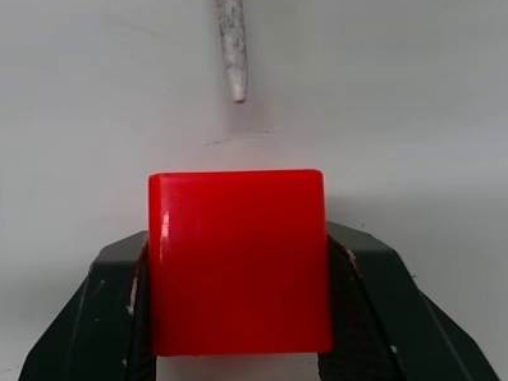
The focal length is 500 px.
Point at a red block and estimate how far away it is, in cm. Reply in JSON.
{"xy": [237, 247], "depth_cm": 8.1}
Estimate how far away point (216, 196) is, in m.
0.083
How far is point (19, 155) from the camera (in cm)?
10.6
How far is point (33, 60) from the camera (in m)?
0.109
